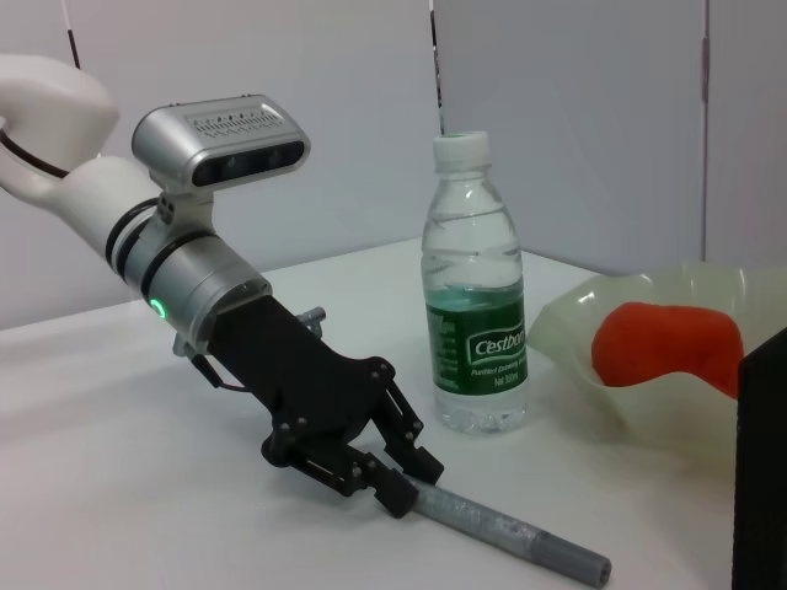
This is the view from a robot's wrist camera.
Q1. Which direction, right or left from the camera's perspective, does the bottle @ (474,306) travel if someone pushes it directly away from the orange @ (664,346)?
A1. left

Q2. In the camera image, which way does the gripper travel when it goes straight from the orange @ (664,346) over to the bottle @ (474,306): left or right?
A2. left

